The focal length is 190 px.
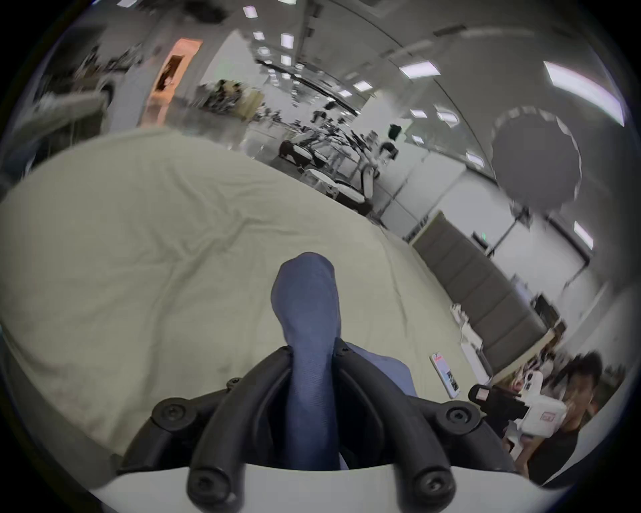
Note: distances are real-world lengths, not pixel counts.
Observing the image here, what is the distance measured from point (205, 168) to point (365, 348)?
0.75 meters

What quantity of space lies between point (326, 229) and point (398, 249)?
57.4 cm

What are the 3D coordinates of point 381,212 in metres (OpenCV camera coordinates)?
(1.231, -0.921, 3.682)

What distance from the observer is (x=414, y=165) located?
3.15 m

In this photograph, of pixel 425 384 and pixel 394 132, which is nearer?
pixel 425 384

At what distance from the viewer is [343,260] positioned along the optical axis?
1.933 ft

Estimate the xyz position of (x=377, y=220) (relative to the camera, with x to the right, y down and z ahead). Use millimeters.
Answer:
(1113, -727, 3605)

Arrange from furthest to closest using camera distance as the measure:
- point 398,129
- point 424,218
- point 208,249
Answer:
point 424,218 > point 398,129 > point 208,249

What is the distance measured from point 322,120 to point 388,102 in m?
3.38

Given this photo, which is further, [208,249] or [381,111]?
[381,111]

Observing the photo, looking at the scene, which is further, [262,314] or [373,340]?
[373,340]

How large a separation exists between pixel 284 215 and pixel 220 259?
0.32 metres

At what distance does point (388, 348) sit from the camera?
1.275ft

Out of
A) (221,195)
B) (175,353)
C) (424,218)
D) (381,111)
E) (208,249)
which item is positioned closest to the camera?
(175,353)

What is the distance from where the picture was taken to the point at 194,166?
0.53m

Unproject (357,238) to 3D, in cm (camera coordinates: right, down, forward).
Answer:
(16.0, -8.2, 81.7)

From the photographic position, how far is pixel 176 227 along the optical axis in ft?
1.02

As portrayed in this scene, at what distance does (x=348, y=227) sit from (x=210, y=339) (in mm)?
756

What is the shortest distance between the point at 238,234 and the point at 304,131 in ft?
12.67

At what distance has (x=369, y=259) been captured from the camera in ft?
2.33

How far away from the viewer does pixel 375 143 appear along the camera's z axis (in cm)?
240.4

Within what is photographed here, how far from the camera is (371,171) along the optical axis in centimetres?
252.1

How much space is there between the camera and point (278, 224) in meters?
0.54
